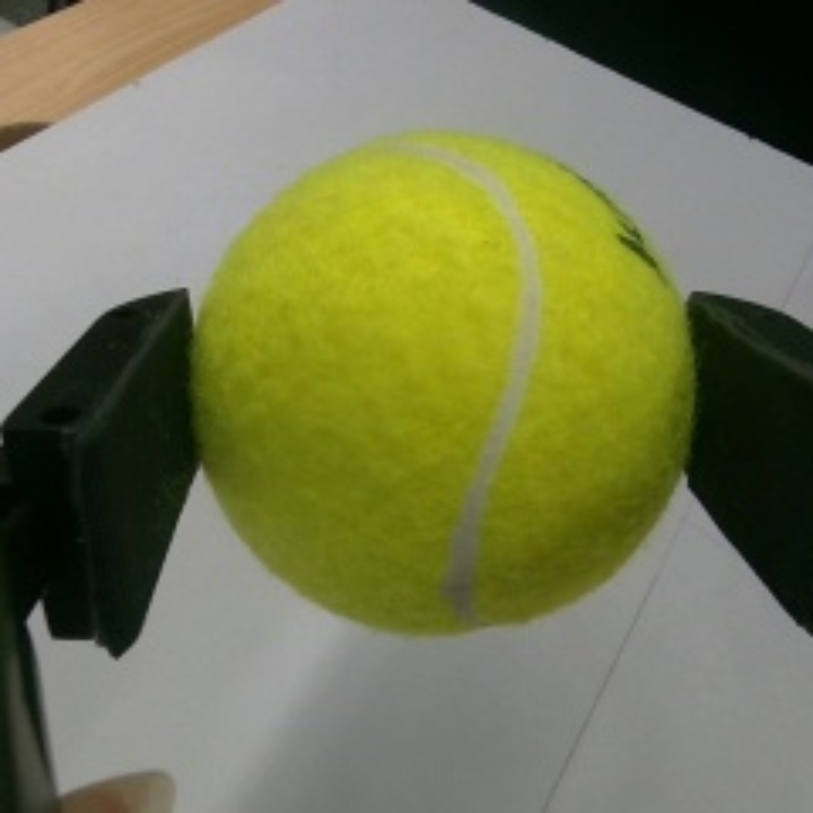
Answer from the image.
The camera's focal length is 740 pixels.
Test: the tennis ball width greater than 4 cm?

yes

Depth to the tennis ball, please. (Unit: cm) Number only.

6.6

